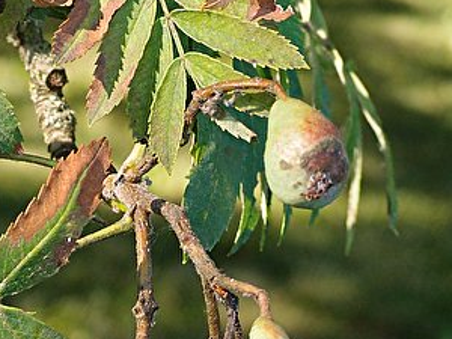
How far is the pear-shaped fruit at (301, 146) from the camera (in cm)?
42.3
